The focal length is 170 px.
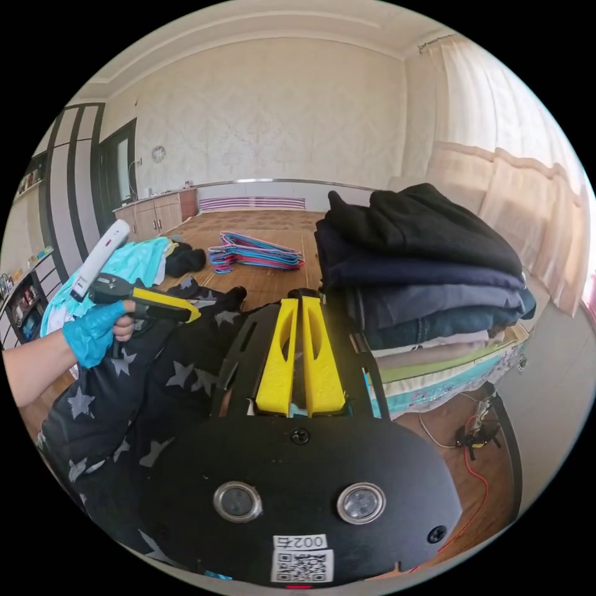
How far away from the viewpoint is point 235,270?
651mm

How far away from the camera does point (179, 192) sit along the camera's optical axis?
1.414 m

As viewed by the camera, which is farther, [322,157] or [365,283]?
[322,157]

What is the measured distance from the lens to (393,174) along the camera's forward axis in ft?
5.406

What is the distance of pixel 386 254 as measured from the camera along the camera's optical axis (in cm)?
16.2

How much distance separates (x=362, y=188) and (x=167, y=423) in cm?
247.3

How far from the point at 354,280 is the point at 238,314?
1.015 ft

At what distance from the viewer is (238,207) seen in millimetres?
1912

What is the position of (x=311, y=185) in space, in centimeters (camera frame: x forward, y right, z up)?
(180.4, 14.2, 136.0)

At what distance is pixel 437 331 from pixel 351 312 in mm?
127

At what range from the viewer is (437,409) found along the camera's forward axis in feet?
2.424

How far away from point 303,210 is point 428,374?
2.089m

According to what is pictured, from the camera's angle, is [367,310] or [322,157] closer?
[367,310]

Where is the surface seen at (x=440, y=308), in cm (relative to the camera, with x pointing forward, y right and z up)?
(16.0, 16.2, -0.9)

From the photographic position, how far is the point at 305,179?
1.753 metres

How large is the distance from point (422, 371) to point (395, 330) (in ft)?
0.852

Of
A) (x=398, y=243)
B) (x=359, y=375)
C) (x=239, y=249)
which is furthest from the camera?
(x=239, y=249)

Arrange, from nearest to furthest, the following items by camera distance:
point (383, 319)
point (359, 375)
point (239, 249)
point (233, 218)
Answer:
1. point (359, 375)
2. point (383, 319)
3. point (239, 249)
4. point (233, 218)

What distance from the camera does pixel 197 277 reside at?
1.958 ft

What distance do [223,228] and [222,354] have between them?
1198mm

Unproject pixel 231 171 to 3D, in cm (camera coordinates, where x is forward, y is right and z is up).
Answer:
(164.8, -81.9, 154.9)

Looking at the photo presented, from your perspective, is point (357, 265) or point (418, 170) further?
point (418, 170)

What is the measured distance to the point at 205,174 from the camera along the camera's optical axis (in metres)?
1.629
